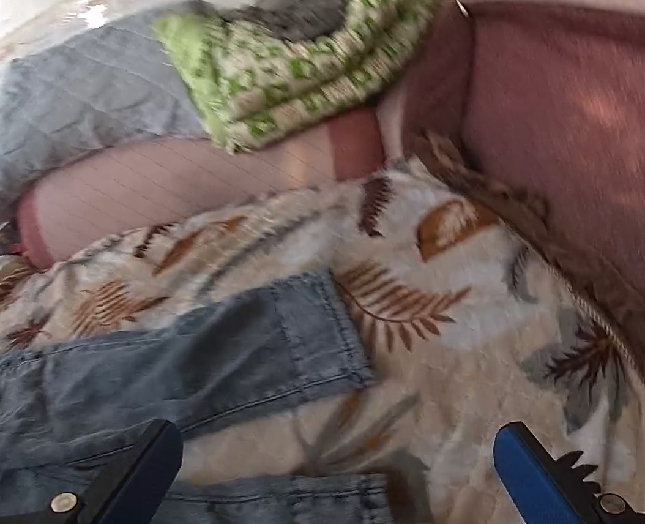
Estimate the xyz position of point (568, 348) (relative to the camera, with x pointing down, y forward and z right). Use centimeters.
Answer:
(7.6, 29.6, 23.6)

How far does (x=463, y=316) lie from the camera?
1.184ft

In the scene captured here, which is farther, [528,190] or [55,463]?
[528,190]

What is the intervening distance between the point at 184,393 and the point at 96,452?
107 millimetres

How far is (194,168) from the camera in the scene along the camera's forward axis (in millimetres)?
653

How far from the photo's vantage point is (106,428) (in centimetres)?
29.4

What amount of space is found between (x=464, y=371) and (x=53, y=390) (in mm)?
462

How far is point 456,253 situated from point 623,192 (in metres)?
0.232

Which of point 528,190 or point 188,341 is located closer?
point 188,341

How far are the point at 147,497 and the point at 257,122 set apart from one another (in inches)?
22.77

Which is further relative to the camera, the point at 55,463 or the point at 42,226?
the point at 42,226

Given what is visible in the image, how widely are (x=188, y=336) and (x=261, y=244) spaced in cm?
20.5

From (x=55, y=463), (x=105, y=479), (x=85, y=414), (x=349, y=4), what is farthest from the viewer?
(x=349, y=4)

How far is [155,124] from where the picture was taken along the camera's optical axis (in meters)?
0.604

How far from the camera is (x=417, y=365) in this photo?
1.043 feet

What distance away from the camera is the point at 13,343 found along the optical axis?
0.440m

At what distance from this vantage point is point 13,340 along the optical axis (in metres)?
0.445

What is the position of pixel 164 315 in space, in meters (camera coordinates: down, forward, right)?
(0.062, 0.435, -0.197)

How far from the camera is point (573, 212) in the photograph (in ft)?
1.380

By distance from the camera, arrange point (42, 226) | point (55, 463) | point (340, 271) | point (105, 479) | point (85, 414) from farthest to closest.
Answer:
point (42, 226) → point (340, 271) → point (85, 414) → point (55, 463) → point (105, 479)

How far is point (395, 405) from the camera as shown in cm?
28.6

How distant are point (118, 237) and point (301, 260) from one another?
0.421 meters

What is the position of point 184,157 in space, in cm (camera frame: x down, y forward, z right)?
(-19.9, 64.6, -25.4)
